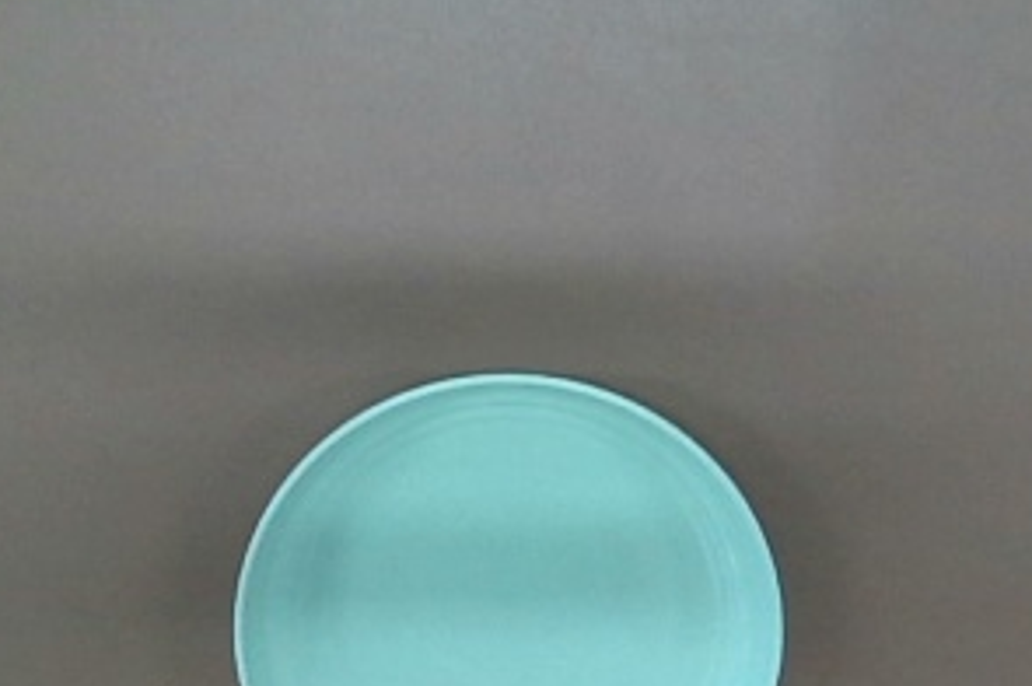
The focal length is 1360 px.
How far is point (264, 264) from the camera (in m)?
0.480
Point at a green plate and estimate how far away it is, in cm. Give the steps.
Location: (505, 586)
Endpoints: (236, 630), (781, 630)
Span in the image = 781 - 236 = 545 px
Real span ≈ 19.6 cm
Distance = focal length × real span / span in the image = 1360 × 19.6 / 545 = 48.9 cm
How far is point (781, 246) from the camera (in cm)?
48.0
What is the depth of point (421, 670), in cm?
51.0
